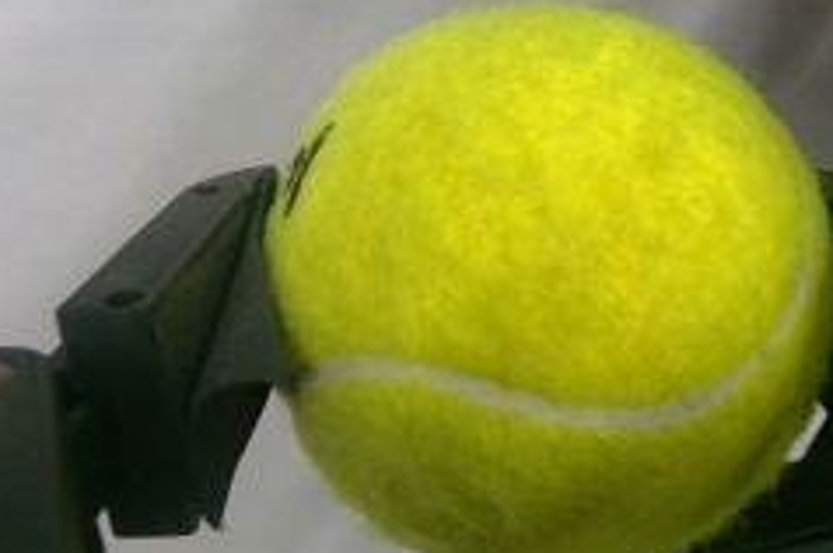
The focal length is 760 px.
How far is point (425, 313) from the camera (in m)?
0.065
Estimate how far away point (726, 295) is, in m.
0.066
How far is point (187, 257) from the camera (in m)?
0.078
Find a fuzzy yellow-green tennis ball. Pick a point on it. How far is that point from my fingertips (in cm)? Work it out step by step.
Where the fingertips would meet: at (534, 233), depth ~ 10.8 cm
Fuzzy yellow-green tennis ball: at (547, 232), depth ~ 6.4 cm
Forward = object depth - fingertip depth = 6.4 - 10.8 = -4.4 cm
Right of the fingertips ~ -0.1 cm
Down from the fingertips ~ 0.2 cm
Total distance = sqrt(forward**2 + right**2 + down**2) = sqrt((-4.4)**2 + (-0.1)**2 + 0.2**2) = 4.4 cm
